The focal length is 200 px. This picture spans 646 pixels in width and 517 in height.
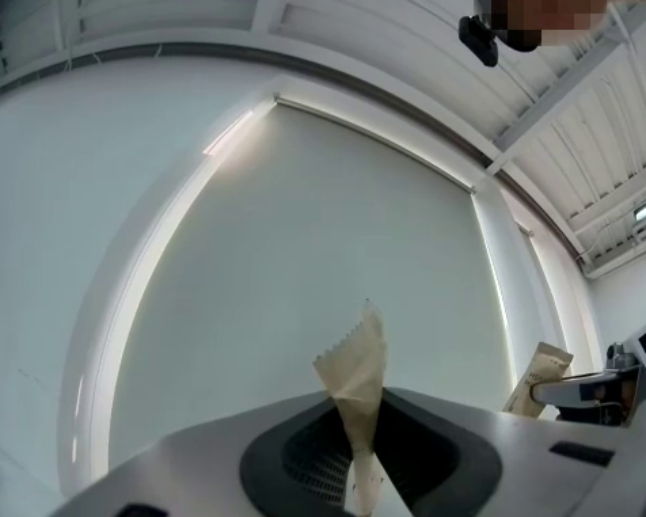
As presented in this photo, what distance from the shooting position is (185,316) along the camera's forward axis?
0.474 m

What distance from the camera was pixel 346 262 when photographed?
0.702m

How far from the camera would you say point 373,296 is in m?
0.661

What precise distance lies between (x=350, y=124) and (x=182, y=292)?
1338 millimetres

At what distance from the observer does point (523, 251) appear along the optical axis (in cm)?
96.6

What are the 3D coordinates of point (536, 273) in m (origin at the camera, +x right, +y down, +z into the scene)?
(1.390, 0.049, 0.903)

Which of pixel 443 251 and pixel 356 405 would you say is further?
pixel 443 251

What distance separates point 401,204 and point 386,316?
63.2 centimetres

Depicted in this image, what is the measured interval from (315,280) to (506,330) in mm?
1075

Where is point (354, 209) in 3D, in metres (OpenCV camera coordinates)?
(0.130, -0.208, 0.858)

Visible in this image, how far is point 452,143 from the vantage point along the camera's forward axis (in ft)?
4.557

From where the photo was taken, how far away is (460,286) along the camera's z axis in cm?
83.1

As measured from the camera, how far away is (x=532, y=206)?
5.113ft

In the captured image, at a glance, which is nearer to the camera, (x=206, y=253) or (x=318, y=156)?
(x=206, y=253)

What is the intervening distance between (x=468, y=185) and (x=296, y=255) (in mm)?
1635

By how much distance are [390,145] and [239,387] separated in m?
1.562

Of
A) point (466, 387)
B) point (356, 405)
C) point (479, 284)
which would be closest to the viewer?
point (356, 405)

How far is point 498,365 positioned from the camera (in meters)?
0.653

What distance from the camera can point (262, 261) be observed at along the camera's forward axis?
2.025 feet

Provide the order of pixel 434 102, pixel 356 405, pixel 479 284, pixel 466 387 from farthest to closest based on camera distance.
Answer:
pixel 434 102, pixel 479 284, pixel 466 387, pixel 356 405

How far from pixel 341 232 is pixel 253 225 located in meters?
0.308

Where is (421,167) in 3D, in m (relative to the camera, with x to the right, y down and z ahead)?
(0.690, -0.692, 1.352)
